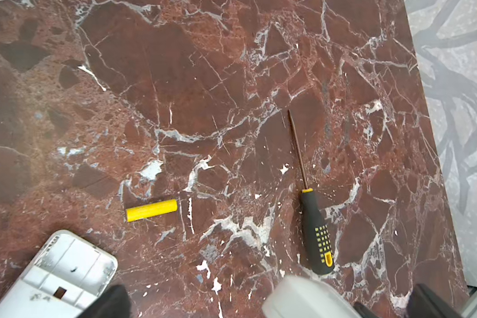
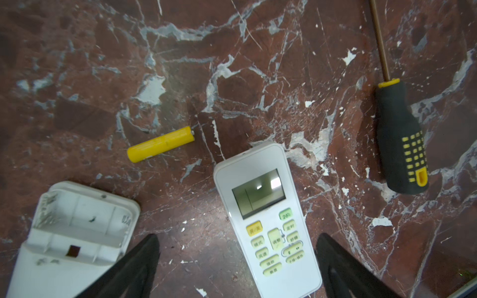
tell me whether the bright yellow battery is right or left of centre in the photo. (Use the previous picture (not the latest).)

left

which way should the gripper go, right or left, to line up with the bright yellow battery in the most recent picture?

left

